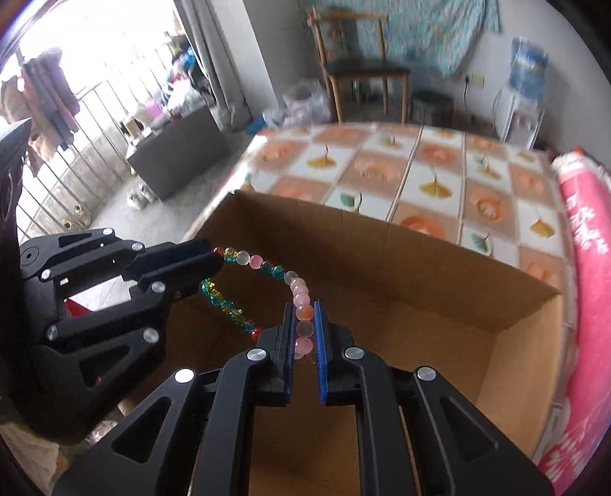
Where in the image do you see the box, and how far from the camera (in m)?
(438, 305), 0.195 m

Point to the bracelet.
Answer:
(267,267)

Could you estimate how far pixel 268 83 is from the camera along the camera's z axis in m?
1.17

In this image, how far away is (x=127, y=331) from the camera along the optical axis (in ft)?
0.25

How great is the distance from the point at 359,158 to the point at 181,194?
1199mm

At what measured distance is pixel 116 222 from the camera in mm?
1299

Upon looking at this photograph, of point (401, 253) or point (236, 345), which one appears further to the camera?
point (236, 345)

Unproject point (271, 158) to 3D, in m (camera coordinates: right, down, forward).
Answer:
(-0.058, -0.172, 0.407)

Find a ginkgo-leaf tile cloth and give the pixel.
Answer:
(420, 171)

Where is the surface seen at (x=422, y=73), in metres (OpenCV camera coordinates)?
(0.768, -1.148, 1.032)

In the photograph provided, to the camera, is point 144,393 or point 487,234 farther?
point 487,234

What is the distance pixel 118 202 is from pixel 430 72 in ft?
8.16

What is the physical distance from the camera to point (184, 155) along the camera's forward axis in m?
1.12

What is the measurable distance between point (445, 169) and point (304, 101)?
122.6cm

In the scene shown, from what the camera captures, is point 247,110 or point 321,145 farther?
point 247,110

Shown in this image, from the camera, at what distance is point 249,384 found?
63mm

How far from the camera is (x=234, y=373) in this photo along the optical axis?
0.07 meters

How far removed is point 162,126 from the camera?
38.31 inches

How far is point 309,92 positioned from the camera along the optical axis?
127.3cm

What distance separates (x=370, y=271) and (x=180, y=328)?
0.18 metres
